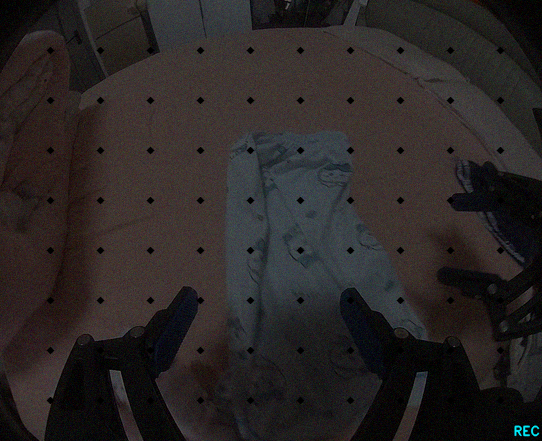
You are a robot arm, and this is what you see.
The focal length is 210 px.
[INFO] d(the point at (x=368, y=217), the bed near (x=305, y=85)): 27.9 centimeters
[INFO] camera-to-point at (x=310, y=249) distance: 18.2 centimeters
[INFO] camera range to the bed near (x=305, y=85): 31.4 centimeters
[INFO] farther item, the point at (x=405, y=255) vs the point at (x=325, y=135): the point at (x=325, y=135)
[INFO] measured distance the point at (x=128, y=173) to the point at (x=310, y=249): 28.0 centimeters
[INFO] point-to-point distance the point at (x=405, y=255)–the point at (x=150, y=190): 32.4 centimeters
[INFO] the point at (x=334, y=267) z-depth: 17.7 centimeters
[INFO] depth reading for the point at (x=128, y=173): 25.6 centimeters
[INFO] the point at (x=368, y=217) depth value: 21.2 centimeters
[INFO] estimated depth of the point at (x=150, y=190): 24.3 centimeters
